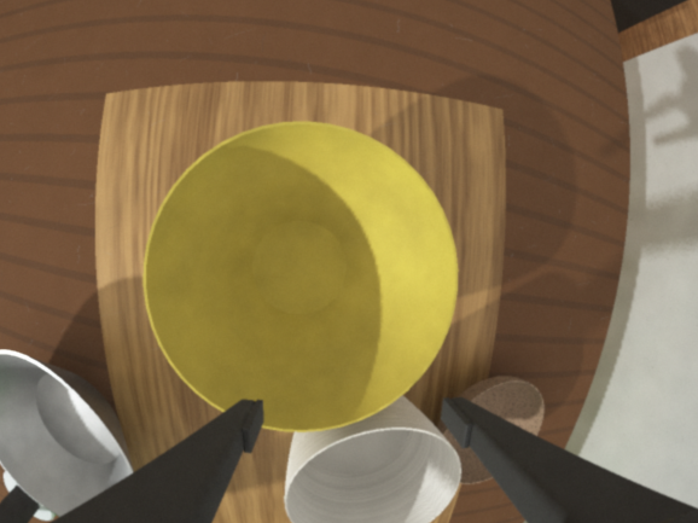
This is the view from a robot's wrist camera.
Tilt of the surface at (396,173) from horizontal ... 74°
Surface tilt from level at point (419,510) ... 86°
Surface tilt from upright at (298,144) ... 22°
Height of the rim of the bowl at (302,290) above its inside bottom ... 8.3 cm
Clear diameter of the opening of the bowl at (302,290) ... 16.9 cm
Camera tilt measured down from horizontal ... 79°
